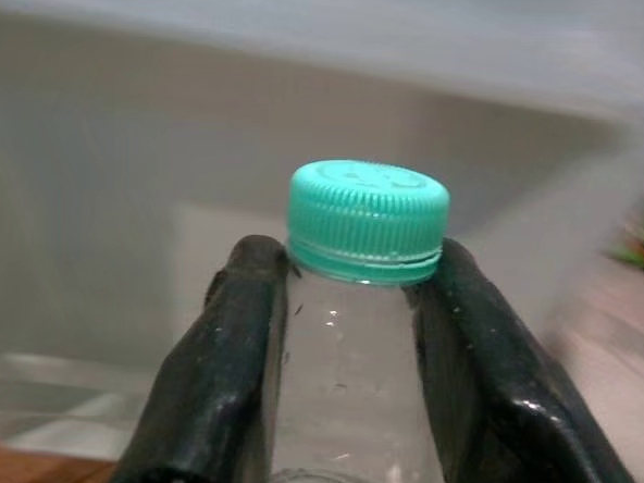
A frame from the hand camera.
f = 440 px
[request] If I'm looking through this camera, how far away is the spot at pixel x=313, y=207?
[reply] 77 mm
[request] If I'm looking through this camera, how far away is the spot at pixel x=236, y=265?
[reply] 80 mm
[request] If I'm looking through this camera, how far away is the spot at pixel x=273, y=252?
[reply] 86 mm
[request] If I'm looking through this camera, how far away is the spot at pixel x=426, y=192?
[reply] 78 mm
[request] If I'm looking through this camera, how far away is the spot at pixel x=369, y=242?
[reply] 74 mm
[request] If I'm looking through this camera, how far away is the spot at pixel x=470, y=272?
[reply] 79 mm
